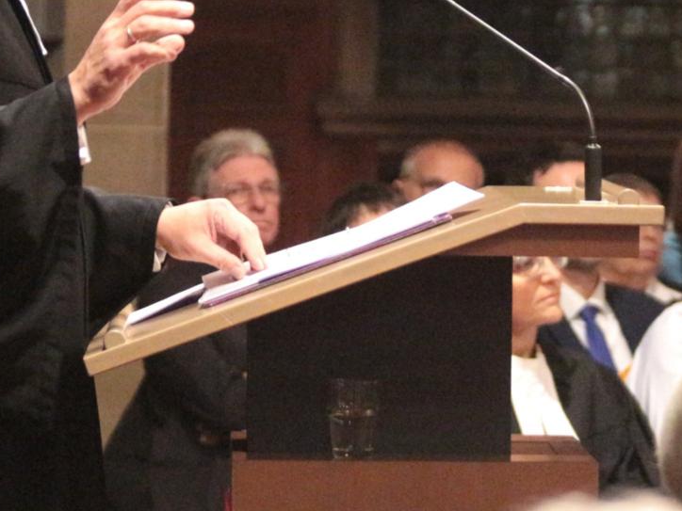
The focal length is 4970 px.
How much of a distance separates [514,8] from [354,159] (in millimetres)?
1458

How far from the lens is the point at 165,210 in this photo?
21.1 feet

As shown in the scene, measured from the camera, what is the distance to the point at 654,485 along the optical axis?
1025cm

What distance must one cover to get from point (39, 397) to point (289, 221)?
2217 cm

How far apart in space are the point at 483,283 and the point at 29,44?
0.69 m

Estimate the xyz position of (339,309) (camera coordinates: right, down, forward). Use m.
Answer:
(0.00, 0.07, 6.44)

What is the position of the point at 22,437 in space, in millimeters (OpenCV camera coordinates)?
(-388, 221, 6070)

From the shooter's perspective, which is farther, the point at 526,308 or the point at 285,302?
the point at 526,308

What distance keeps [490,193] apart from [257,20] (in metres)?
21.5

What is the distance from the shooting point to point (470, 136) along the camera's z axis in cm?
2834

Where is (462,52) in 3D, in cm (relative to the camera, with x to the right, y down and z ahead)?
(71, -119, 2907)

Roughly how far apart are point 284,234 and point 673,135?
8.53 feet

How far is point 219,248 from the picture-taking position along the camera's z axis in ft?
20.4

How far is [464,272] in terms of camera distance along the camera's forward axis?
6460 mm

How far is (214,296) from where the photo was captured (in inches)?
231

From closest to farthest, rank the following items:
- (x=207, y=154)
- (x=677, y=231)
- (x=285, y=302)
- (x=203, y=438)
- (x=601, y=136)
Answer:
(x=285, y=302) < (x=203, y=438) < (x=207, y=154) < (x=677, y=231) < (x=601, y=136)

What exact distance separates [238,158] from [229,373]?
2546 millimetres

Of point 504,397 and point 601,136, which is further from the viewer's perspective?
point 601,136

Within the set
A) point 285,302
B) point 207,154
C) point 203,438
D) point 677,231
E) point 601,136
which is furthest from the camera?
point 601,136

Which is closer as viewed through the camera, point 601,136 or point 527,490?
point 527,490

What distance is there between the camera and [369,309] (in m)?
6.44

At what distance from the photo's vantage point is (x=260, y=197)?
12392 millimetres

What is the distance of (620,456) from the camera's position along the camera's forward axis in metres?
10.2
